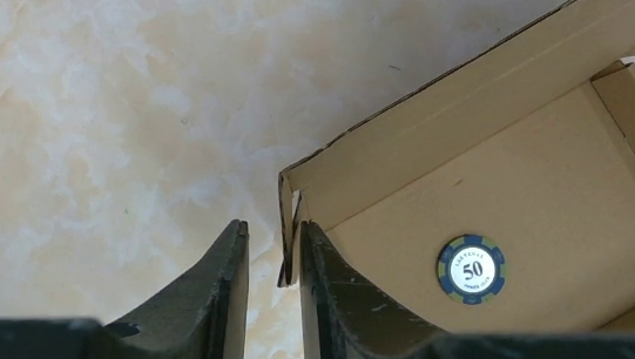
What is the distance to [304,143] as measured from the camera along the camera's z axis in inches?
11.85

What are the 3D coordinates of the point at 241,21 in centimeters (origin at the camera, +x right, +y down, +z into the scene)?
(-4.6, -9.5, 30.0)

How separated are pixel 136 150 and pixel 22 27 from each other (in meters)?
0.103

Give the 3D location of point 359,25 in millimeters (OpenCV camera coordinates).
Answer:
(25, -93, 306)

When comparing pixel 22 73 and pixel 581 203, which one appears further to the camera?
pixel 581 203

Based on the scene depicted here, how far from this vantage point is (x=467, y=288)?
303 mm

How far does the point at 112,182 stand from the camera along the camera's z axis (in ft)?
0.952

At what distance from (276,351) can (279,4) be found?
0.206 metres

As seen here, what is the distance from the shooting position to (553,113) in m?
0.313

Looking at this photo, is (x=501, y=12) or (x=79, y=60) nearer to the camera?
(x=79, y=60)

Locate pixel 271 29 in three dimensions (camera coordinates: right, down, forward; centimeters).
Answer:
(-2.8, -9.0, 30.1)

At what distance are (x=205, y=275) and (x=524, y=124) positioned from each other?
10.26 inches

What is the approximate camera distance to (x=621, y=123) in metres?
0.313

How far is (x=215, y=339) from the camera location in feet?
0.225

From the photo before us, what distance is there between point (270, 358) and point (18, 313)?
0.494 feet

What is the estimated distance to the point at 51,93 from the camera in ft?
0.948

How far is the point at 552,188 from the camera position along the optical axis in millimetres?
312

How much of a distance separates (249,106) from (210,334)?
23.6 centimetres

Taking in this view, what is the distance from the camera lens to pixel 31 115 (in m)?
0.287

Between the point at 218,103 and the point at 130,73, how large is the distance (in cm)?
5.6
